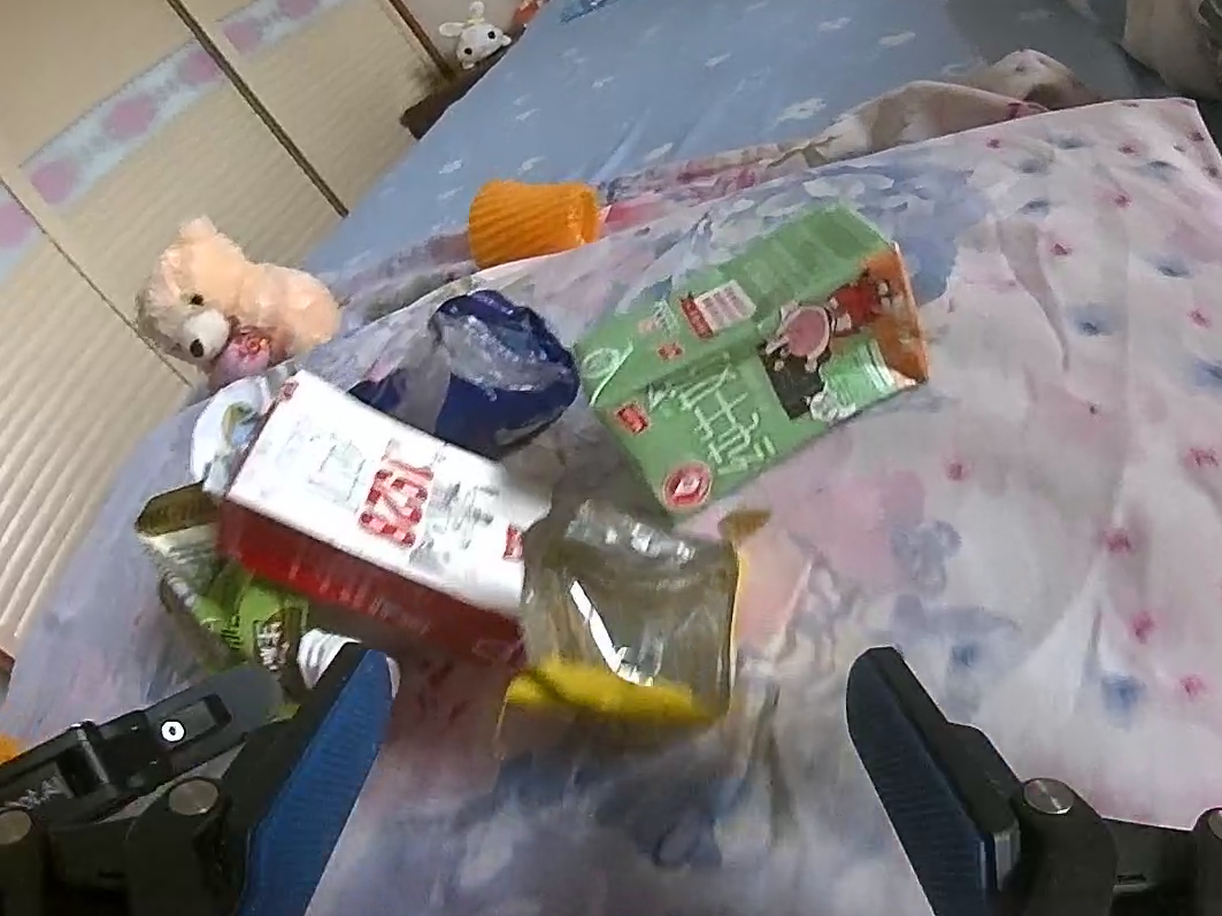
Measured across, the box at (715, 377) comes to 0.05 m.
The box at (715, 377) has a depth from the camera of 0.17 m.
